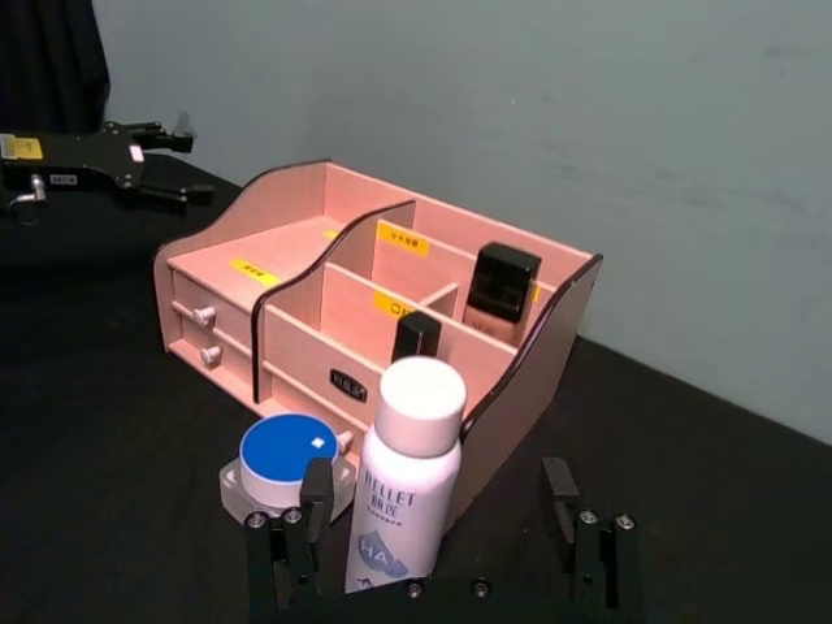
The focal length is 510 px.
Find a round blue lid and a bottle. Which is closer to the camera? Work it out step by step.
Round blue lid: pixel (278, 447), depth ≈ 28.3 cm
Bottle: pixel (411, 454), depth ≈ 20.3 cm
Depths: 20.3 < 28.3
Closer to the camera: bottle
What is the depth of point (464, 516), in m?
0.325
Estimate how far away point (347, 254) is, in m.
0.393
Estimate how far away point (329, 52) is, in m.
0.630
